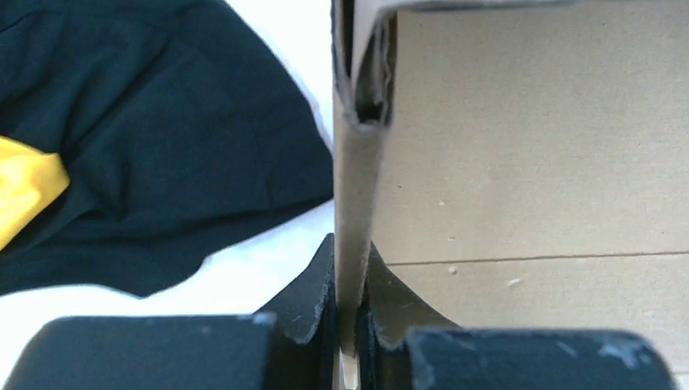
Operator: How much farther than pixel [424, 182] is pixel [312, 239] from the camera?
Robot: About 3.6 centimetres.
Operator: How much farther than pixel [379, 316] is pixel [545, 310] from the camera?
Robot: About 14.1 centimetres.
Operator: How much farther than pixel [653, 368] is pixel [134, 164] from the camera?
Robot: About 18.7 centimetres.
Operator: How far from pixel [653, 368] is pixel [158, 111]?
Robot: About 23.4 centimetres.
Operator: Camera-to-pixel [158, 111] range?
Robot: About 22.2 centimetres.
